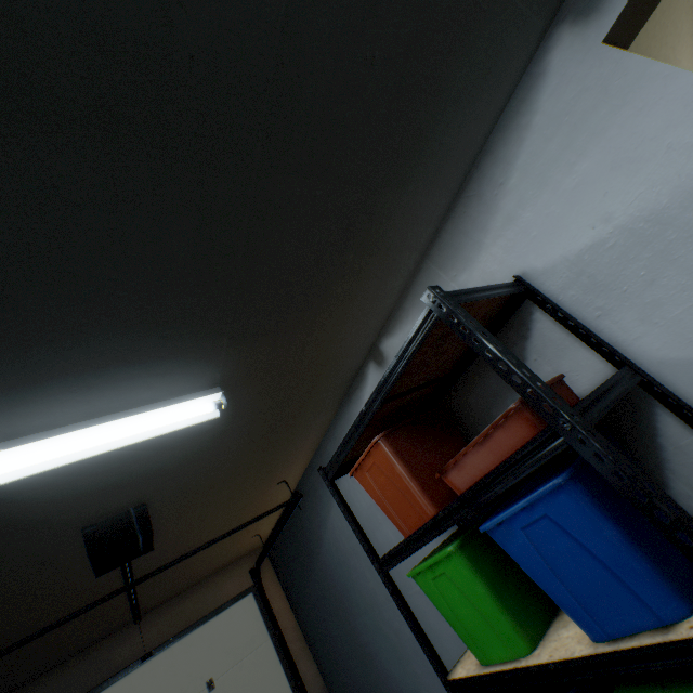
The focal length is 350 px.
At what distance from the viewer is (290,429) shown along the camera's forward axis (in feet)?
7.99

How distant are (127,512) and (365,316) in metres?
1.72

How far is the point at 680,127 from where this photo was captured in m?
1.02

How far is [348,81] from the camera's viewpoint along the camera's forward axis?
96cm

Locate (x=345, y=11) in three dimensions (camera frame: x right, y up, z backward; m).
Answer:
(0.00, 0.82, -0.84)

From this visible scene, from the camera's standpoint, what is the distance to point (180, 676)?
354cm

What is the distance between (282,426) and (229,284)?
1.32m

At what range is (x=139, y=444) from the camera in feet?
5.24

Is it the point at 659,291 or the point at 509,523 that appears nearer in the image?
the point at 509,523

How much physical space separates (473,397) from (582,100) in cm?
124

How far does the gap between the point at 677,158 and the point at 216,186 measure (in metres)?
1.36

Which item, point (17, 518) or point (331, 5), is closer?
point (331, 5)

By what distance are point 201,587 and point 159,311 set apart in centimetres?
434

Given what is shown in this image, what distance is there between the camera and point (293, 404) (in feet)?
7.18

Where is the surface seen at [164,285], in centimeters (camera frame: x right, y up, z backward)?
(-58, 19, -109)

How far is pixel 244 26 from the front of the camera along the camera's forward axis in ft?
2.48

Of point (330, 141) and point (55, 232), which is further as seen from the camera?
point (330, 141)

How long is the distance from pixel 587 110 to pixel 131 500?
2.71 metres

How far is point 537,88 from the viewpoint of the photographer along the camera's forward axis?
1.28 meters

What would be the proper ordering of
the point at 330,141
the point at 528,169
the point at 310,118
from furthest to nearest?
the point at 528,169 > the point at 330,141 > the point at 310,118

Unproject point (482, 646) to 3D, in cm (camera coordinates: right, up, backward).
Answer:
(48, -107, -123)

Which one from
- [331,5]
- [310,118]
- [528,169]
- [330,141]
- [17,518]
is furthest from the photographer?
[17,518]

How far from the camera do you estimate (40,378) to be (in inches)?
42.6
